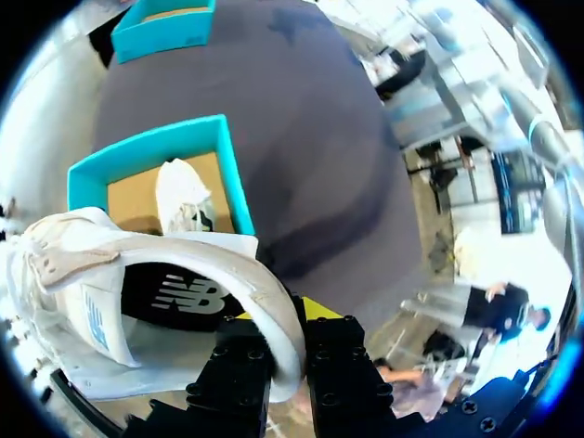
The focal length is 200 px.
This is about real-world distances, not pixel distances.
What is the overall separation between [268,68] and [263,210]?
1.431 feet

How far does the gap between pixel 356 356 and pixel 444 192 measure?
3.042 meters

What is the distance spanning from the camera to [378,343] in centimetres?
156.1

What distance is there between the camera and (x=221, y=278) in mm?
80

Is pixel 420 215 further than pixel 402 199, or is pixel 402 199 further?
pixel 420 215

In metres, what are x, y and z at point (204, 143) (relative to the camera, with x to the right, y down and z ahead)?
(-0.165, -0.145, 0.328)

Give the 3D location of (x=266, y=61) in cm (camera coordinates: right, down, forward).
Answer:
(-7.6, -48.7, 45.9)

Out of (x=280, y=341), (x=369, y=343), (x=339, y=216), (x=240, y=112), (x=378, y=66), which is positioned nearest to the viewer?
(x=280, y=341)

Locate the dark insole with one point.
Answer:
(175, 293)

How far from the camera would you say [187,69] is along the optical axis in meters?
0.363

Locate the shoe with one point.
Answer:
(107, 321)

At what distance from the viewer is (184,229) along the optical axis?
27.1 centimetres

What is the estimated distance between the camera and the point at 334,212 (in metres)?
0.499

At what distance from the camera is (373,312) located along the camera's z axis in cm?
54.0

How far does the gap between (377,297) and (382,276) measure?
0.071m

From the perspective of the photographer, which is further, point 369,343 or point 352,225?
point 369,343

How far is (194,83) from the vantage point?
1.222 feet

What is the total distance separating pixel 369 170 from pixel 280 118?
31.1 centimetres

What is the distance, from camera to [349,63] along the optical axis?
610 millimetres
